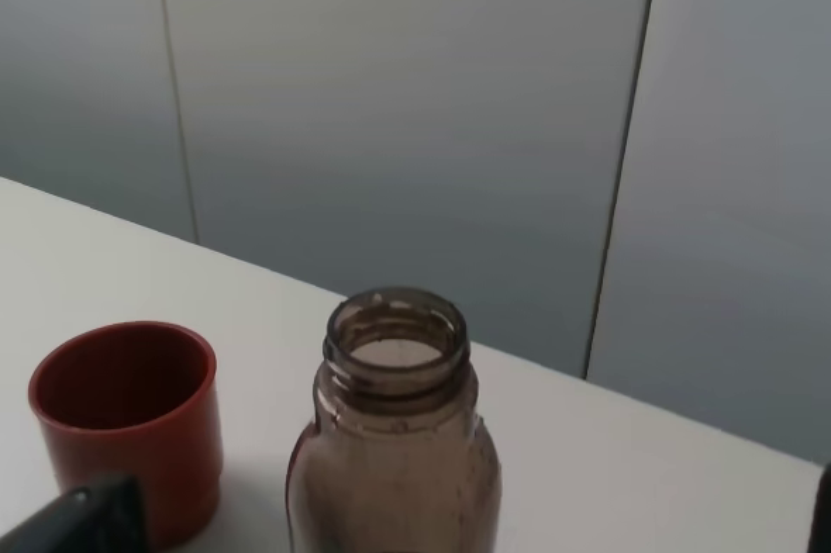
Which side of the red cup is its near side to the gripper, right or left, as the camera sees it?
A. left
B. right
Answer:
B
Sorting the red cup and the bottle seen at [392, 486] by pixel x in descending order, which comes first, the red cup or the bottle seen at [392, 486]?
A. the bottle
B. the red cup
Answer:
A
